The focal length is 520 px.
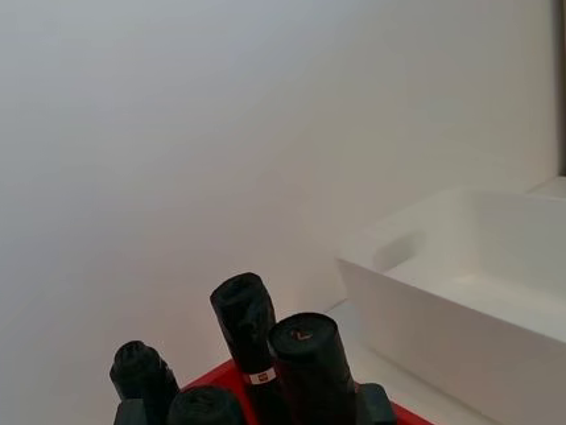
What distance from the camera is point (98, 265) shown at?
0.490 meters

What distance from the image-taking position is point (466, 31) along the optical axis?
0.739m

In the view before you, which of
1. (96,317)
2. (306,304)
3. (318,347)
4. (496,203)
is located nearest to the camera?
(318,347)

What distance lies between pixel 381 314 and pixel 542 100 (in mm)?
543

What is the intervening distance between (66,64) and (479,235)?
1.564ft

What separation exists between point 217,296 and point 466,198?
0.348 m

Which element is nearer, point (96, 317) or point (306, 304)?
point (96, 317)

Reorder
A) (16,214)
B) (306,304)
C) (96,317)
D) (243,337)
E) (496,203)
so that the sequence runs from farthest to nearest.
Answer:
(306,304), (496,203), (96,317), (16,214), (243,337)

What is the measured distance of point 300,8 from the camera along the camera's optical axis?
1.913 feet

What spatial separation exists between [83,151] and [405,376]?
37.5cm

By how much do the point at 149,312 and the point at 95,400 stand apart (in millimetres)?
105

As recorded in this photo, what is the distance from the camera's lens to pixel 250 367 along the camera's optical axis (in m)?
0.407

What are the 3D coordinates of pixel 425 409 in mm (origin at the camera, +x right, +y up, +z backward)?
(125, -175, -464)

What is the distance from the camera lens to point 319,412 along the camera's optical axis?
31.6cm

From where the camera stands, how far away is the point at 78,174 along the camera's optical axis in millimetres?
470

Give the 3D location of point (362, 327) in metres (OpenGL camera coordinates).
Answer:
(0.082, -0.122, -0.553)

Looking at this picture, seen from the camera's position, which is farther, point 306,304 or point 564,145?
point 564,145

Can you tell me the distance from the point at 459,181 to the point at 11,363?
624 millimetres

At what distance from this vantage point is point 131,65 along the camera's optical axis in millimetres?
485

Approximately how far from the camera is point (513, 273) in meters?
0.597

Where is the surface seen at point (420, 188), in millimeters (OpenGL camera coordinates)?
(184, 32, -729)

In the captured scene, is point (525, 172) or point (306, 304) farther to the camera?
point (525, 172)

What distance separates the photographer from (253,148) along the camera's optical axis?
1.881 ft
